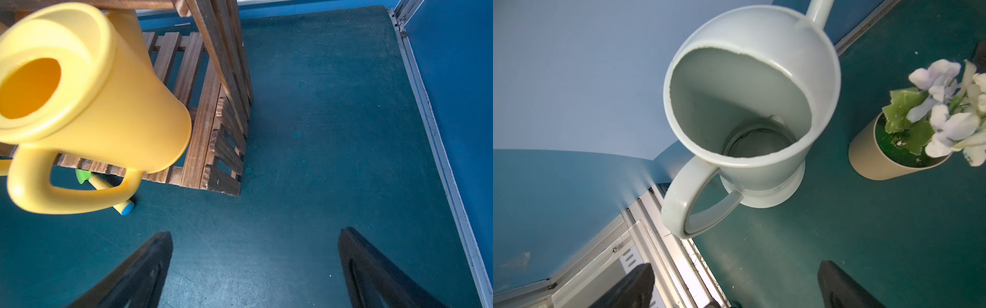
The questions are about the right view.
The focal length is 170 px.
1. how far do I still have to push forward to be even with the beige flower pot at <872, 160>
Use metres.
0.135m
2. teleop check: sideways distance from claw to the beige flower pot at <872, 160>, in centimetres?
17.3cm to the right
